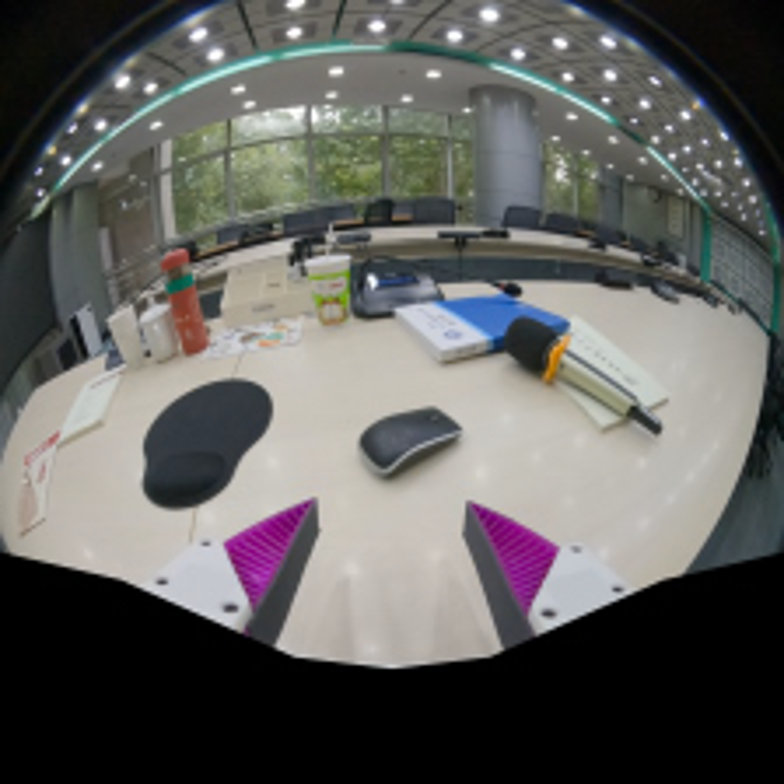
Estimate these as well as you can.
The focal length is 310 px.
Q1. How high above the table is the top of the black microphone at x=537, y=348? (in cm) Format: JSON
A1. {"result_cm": 6.8}

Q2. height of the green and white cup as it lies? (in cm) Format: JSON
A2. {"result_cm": 13.5}

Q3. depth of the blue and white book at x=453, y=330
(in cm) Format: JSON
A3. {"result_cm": 49.6}

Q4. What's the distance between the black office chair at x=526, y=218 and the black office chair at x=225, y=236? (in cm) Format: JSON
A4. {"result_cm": 416.0}

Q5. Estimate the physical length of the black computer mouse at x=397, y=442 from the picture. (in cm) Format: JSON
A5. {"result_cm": 9.8}

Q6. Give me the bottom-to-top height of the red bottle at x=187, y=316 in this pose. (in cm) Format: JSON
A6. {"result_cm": 21.2}

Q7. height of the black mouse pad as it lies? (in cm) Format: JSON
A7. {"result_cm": 1.8}

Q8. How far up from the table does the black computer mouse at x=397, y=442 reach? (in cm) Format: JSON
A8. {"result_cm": 2.8}

